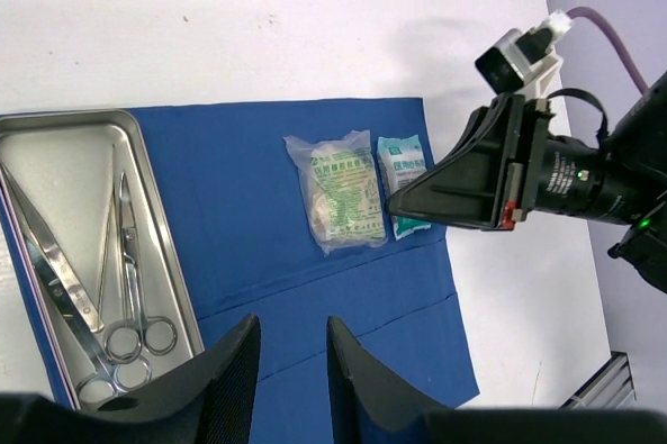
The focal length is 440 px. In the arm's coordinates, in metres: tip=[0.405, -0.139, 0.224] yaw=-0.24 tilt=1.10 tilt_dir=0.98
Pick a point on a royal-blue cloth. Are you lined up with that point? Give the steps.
Royal-blue cloth: pixel (226, 174)
Spot straight below the gripper: (143, 319)
Gap right in the image ≈ 0.060 m
Gap up in the image ≈ 0.120 m
Image right, in the arm's axes = (cos(yaw), sin(yaw)) = (cos(-0.24), sin(-0.24)) = (0.971, -0.238)
Image up, in the arm's axes = (-sin(yaw), cos(yaw)) = (0.238, 0.971)
Move = gap right × image right + gap up × image up = 0.060 × (0.971, -0.238) + 0.120 × (0.238, 0.971) = (0.087, 0.102) m
Target = tip + move = (0.405, -0.139) + (0.087, 0.102) = (0.492, -0.037) m
Distance to move = √(0.087² + 0.102²) = 0.134 m
Lined up (within 0.02 m)? 0.134 ≥ 0.02, so no
